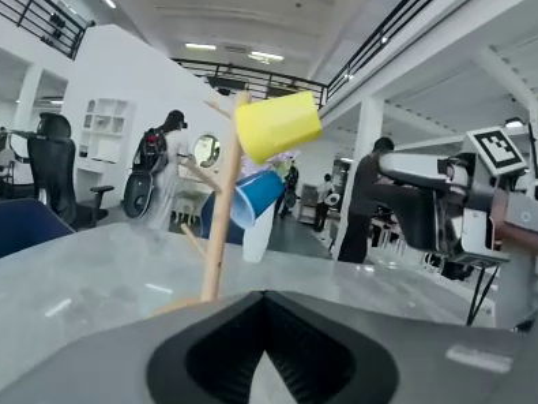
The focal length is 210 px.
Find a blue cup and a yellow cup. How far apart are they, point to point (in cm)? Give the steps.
Blue cup: pixel (256, 193), depth ~ 26.9 cm
Yellow cup: pixel (271, 127), depth ~ 19.0 cm
Offset in the image plane ~ 6.4 cm
Depth offset = 26.9 - 19.0 = 7.9 cm
Straight-line distance = sqrt(offset in the image plane**2 + depth offset**2) = sqrt(6.4**2 + 7.9**2) = 10.2 cm
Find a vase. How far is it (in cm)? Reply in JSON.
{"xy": [256, 236], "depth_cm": 55.9}
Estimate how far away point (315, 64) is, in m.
6.342
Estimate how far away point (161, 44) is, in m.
6.139
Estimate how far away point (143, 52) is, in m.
3.193
